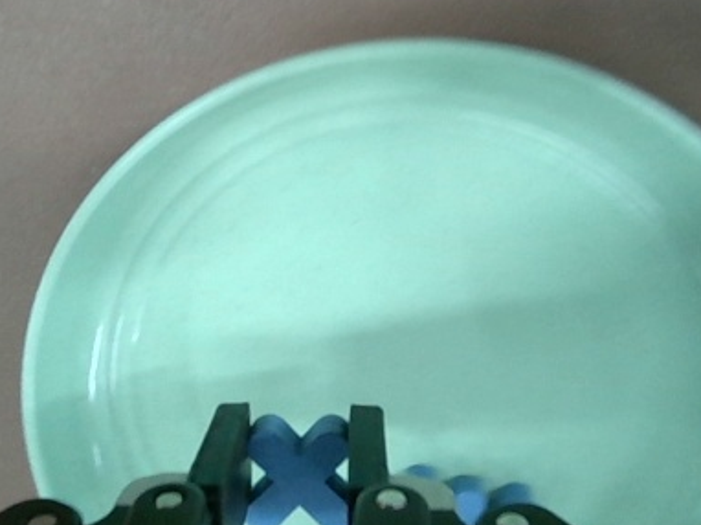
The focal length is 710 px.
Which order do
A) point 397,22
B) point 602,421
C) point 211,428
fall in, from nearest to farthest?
point 211,428, point 397,22, point 602,421

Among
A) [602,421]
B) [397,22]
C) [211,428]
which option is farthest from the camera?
[602,421]

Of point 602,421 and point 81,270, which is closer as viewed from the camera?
point 81,270

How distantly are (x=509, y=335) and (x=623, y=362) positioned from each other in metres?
0.031

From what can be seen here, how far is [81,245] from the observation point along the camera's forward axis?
171 millimetres

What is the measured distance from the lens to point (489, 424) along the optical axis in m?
0.202

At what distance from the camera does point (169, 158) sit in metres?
0.167

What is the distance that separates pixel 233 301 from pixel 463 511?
8.6 centimetres

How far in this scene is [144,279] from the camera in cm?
19.2

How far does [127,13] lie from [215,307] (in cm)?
8.1

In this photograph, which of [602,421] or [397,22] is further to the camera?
[602,421]

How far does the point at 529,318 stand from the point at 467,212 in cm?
3.4

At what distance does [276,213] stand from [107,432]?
81 millimetres

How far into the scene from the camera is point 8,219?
0.648 feet

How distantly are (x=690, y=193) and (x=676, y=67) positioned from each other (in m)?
0.033

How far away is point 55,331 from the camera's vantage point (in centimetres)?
18.1

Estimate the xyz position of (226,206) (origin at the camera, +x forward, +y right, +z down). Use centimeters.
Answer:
(18.5, -3.2, -1.5)

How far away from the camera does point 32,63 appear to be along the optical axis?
0.182 m

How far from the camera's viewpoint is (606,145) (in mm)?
164

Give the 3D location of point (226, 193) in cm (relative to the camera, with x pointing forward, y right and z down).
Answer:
(18.4, -3.2, -1.8)

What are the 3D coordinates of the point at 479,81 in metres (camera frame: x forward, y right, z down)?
(0.156, 0.029, -0.040)

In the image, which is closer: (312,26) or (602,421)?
(312,26)

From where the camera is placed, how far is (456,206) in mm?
181
